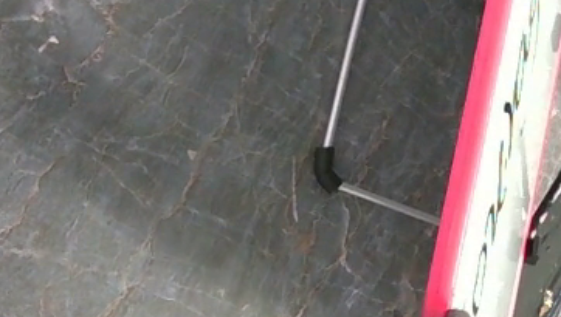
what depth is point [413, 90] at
41.3cm
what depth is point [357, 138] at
39.1cm
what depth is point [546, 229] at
47.4cm
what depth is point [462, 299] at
14.5cm
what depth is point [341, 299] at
38.2cm
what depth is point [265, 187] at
36.1cm
